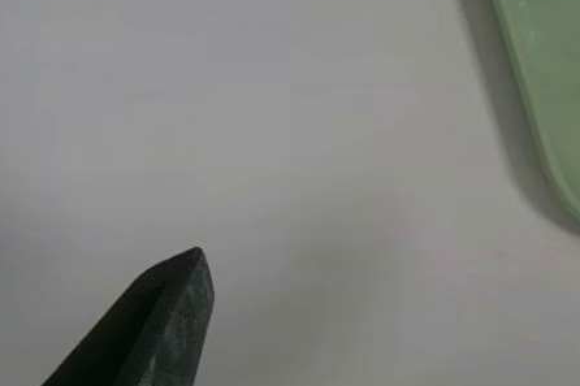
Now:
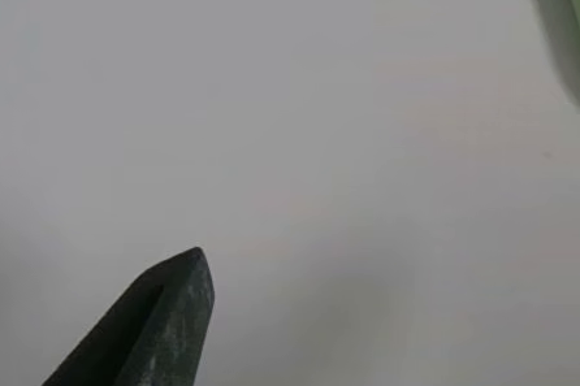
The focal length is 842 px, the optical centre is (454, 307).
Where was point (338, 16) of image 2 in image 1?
[292, 122]
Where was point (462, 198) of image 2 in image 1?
[413, 300]
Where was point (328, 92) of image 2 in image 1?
[282, 199]
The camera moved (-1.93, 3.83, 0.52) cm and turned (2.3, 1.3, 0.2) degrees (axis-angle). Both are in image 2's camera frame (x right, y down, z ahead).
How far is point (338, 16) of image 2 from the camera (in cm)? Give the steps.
In image 1: (292, 122)
Lens distortion: small
With the camera's turn undone = (292, 122) rotated by (-2.3, -1.3, -0.2) degrees = (273, 157)
Parallax in y = 157 − 16 = 141 px
Pixels from centre = 157 − 307 = -150 px
Depth = (focal length × move down − pixels from centre × move ahead) / parallax = (842 × 3.83 − (-150) × 0.52) / 141 = (3224.86 − (-78)) / 141 = 3302.86 / 141 = 23.4 cm
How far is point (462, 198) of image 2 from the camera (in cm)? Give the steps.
In image 1: (413, 300)
Lens distortion: small
With the camera's turn undone = (413, 300) rotated by (-2.3, -1.3, -0.2) degrees = (394, 334)
Parallax in y = 334 − 198 = 136 px
Pixels from centre = 334 − 307 = 27 px
Depth = (focal length × move down − pixels from centre × move ahead) / parallax = (842 × 3.83 − 27 × 0.52) / 136 = (3224.86 − 14.04) / 136 = 3210.82 / 136 = 23.6 cm
